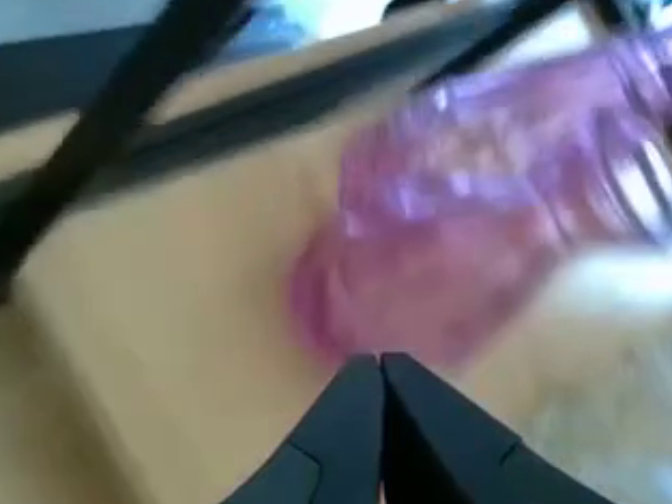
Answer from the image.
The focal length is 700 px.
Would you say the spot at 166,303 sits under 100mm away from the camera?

no

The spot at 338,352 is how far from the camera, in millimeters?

221mm

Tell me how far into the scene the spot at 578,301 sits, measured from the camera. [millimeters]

432mm

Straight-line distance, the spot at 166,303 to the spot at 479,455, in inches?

5.3in

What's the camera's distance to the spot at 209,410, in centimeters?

19.0cm

